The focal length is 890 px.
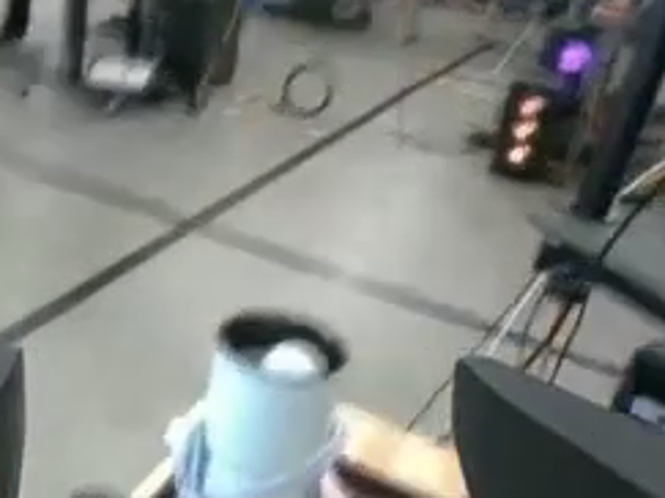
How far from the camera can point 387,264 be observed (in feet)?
11.194

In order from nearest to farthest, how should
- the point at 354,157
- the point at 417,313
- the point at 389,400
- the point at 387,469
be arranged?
the point at 387,469 → the point at 389,400 → the point at 417,313 → the point at 354,157

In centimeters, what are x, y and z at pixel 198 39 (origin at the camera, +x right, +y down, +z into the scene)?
(-70.9, -109.5, 457.4)

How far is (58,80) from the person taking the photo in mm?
4505

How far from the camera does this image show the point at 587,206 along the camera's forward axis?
1315 millimetres

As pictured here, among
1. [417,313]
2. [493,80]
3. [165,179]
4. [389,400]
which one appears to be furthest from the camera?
[493,80]

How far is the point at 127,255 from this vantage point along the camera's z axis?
301.9cm

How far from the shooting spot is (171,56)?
4606 millimetres

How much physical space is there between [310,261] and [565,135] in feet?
6.093

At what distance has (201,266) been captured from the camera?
307.2 centimetres

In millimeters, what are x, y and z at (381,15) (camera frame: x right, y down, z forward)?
(306, -1604, 6215)

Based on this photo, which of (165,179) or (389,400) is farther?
(165,179)

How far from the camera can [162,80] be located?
15.170ft

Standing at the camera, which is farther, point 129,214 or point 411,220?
point 411,220

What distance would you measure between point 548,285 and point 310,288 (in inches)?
68.09

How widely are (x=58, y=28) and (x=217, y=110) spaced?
1.239 metres

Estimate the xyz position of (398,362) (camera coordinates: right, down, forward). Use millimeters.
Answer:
(183, 344, 2787)

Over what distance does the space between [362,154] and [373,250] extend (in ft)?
3.637

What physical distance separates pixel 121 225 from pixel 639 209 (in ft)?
7.396

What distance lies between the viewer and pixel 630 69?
4.038ft

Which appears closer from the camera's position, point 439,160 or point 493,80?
point 439,160

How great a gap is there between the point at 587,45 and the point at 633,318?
2040mm

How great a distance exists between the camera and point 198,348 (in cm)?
260.6
